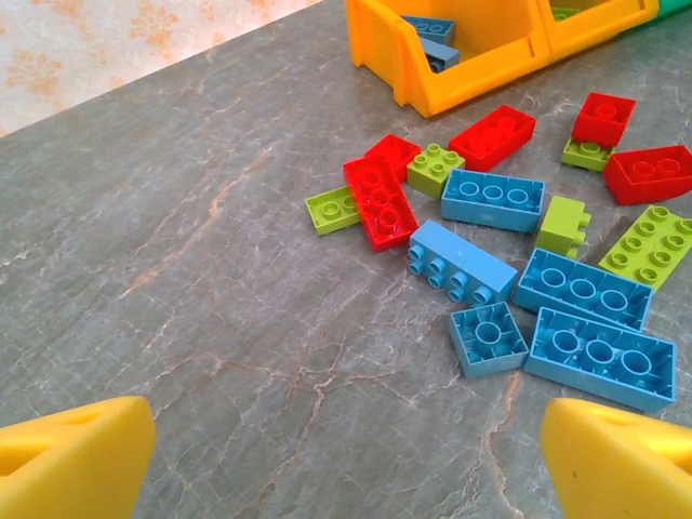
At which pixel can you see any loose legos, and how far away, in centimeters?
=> (x=463, y=263), 24.6 centimetres
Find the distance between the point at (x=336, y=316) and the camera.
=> 27.3 centimetres
